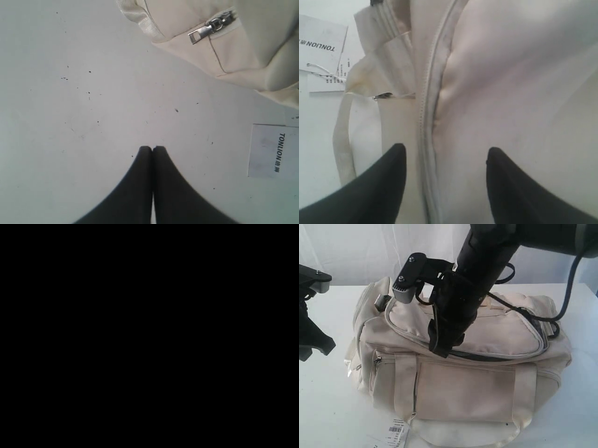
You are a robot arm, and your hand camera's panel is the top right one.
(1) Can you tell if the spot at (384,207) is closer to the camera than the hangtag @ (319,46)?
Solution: yes
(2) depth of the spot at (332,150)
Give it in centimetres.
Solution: 28.5 centimetres, roughly.
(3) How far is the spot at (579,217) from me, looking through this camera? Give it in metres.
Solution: 0.064 metres.
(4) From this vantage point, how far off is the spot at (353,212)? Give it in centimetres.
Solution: Somewhere near 6.1 centimetres.
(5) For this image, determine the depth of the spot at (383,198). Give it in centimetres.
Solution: Around 8.2 centimetres.
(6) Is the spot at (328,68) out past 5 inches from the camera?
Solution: yes
